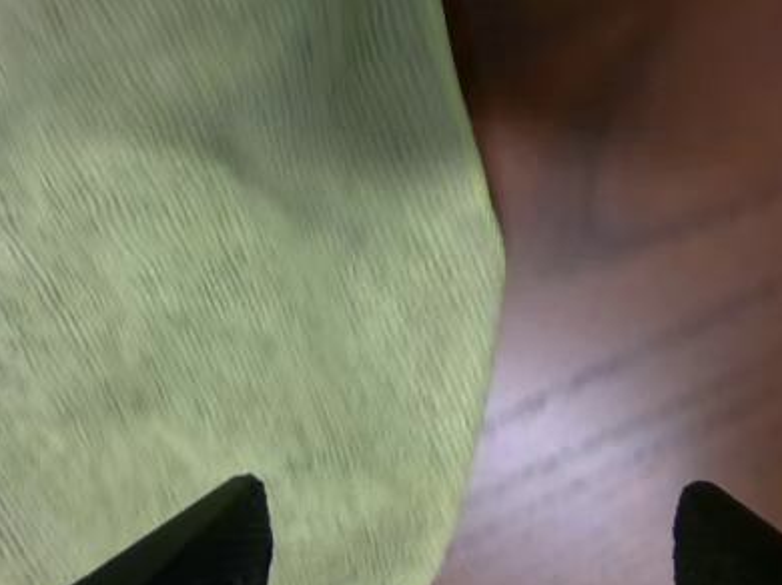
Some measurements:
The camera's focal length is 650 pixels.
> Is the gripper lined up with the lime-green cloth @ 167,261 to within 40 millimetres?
No.
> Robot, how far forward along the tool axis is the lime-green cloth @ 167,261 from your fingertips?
71 millimetres.
